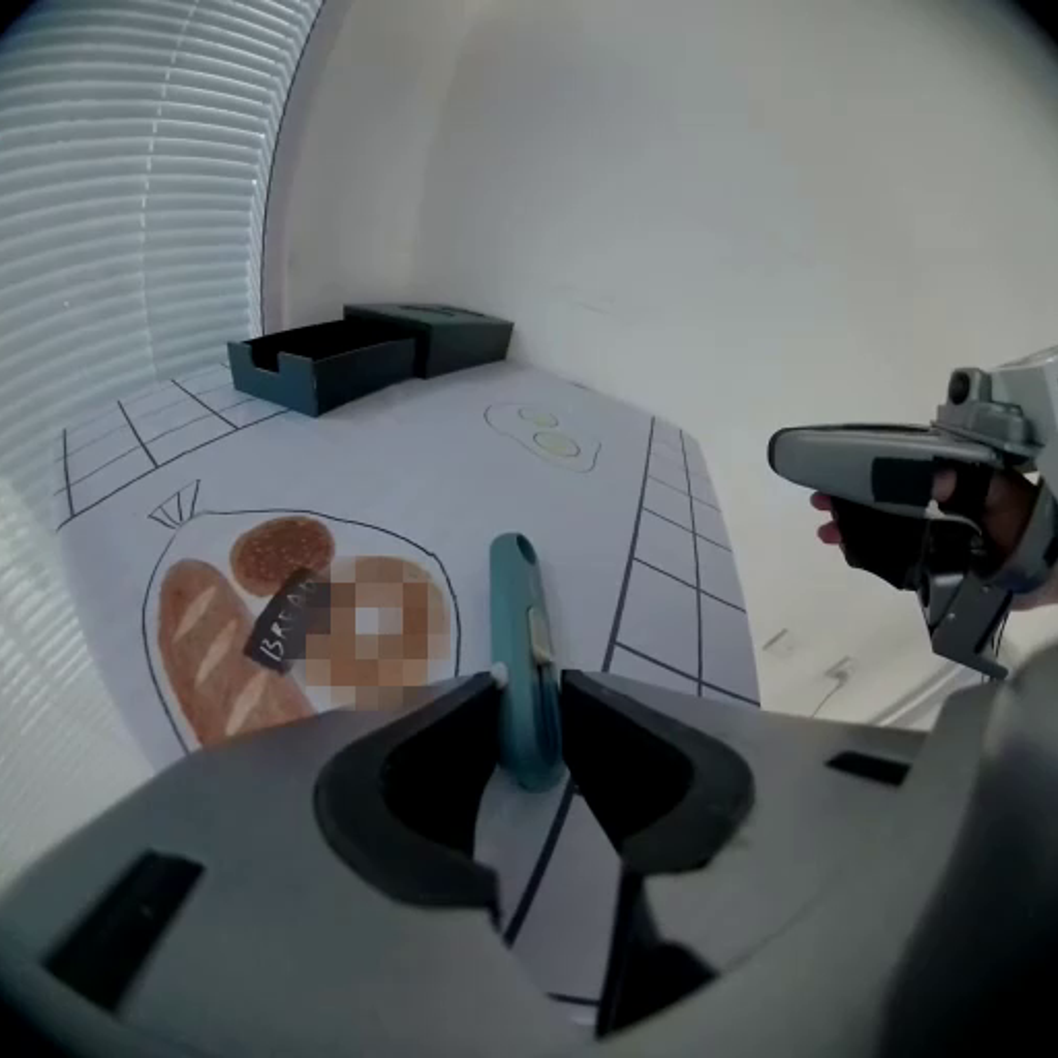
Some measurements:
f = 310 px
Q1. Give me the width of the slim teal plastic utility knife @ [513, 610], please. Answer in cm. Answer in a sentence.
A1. The slim teal plastic utility knife @ [513, 610] is approximately 2.1 cm in width.

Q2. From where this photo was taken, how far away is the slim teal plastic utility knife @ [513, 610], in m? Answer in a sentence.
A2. The slim teal plastic utility knife @ [513, 610] has a depth from the camera of 0.116 m.

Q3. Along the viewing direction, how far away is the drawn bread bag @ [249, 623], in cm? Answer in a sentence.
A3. The camera is separated from the drawn bread bag @ [249, 623] by 9.9 cm.

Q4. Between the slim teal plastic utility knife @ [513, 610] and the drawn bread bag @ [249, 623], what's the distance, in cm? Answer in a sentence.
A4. The distance separating the slim teal plastic utility knife @ [513, 610] and the drawn bread bag @ [249, 623] is roughly 10.8 cm.

